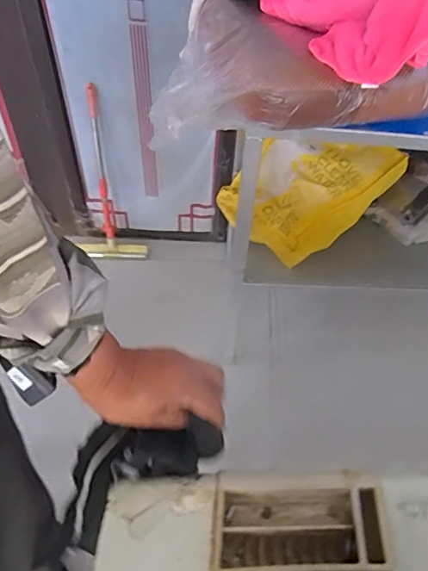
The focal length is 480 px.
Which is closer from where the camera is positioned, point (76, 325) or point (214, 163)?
point (76, 325)

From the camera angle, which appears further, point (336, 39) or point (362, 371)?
point (362, 371)

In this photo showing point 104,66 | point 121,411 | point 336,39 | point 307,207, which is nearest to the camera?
point 121,411

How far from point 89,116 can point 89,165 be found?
171 mm

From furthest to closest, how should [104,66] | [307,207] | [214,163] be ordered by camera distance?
[214,163] > [104,66] > [307,207]

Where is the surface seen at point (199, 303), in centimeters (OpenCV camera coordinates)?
(-3.5, 4.0, 168.3)

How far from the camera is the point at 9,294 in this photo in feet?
1.314

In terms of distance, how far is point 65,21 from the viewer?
1145 millimetres

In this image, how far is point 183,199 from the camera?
1.610 m

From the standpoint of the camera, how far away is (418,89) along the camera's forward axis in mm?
704

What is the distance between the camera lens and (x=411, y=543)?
537 mm

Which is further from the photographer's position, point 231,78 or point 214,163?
point 214,163

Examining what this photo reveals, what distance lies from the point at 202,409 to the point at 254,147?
1.457ft

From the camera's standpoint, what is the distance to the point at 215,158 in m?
1.461

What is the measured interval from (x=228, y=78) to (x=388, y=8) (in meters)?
0.252

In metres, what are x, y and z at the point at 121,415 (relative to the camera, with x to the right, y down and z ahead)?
(-0.087, 0.123, 0.549)

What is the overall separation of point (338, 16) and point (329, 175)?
452 millimetres

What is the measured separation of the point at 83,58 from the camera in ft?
4.002

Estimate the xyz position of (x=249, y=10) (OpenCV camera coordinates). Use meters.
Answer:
(0.059, -0.474, 0.760)

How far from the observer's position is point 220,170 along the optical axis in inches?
59.14

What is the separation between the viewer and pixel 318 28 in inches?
28.80

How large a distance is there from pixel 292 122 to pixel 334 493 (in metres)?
0.496

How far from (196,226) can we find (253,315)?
36.8cm
